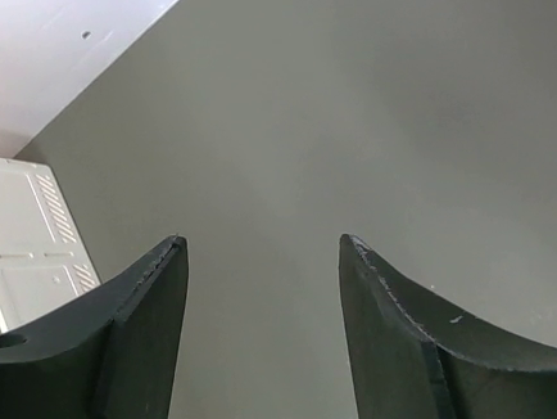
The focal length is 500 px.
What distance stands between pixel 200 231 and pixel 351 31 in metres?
0.160

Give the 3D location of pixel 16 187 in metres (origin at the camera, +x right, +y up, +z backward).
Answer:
(-0.188, 0.016, -0.350)

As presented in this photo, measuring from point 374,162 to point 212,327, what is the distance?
0.147m

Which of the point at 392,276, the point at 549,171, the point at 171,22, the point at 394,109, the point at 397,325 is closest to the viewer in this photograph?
the point at 397,325

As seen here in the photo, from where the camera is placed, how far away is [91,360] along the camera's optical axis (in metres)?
0.070

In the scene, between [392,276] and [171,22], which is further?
[171,22]

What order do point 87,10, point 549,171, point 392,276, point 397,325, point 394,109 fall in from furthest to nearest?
point 87,10
point 394,109
point 549,171
point 392,276
point 397,325

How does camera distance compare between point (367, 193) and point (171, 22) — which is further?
point (171, 22)

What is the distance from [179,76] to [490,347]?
0.317 metres

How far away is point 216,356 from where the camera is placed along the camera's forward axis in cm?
32.6

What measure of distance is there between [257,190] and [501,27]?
168 millimetres

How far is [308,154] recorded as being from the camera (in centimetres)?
30.9

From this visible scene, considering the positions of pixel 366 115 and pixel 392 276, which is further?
pixel 366 115

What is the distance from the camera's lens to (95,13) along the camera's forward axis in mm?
327

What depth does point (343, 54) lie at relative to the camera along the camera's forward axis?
0.304 metres

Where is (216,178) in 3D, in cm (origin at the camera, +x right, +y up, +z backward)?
(-4.2, 2.1, -33.4)

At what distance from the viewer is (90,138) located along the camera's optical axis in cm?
37.9

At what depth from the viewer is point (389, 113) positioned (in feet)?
0.956

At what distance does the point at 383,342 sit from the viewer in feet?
0.310

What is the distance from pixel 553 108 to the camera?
259 mm

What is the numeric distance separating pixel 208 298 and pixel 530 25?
0.247m

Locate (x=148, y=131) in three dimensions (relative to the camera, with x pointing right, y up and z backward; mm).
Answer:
(-95, 56, -358)

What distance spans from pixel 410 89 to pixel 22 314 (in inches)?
10.34
